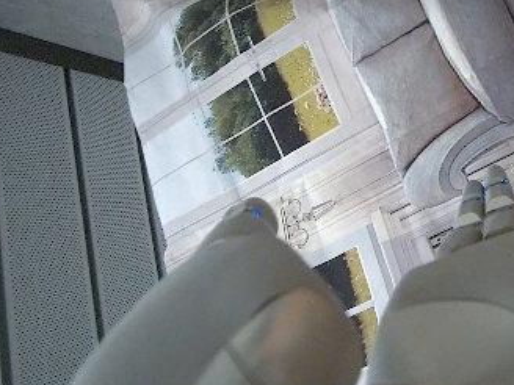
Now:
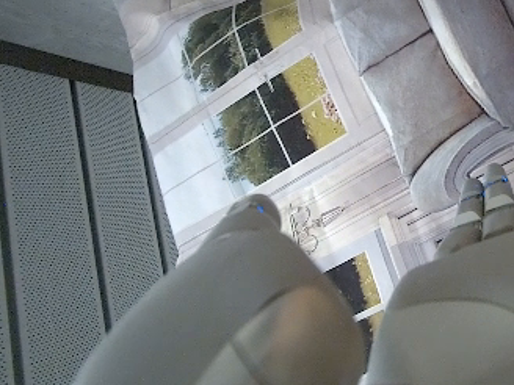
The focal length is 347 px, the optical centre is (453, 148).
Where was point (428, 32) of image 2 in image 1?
[425, 22]
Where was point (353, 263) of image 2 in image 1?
[343, 258]
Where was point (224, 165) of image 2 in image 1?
[215, 155]
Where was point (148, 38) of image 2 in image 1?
[139, 24]
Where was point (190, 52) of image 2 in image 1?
[182, 39]
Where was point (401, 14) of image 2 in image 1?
[398, 4]
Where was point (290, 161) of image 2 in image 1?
[282, 153]
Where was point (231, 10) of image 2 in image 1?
out of view
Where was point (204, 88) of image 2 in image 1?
[195, 76]
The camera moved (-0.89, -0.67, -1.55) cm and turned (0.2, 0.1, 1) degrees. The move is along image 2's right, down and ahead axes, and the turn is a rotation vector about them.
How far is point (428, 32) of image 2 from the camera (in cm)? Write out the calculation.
In image 1: (425, 22)
Lens distortion: small, but non-square pixels can throw off triangulation
Depth by eye ≈ 58.0 cm
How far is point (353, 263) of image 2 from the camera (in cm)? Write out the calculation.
In image 1: (343, 258)
Lens distortion: small, but non-square pixels can throw off triangulation
Depth by eye ≈ 58.2 cm
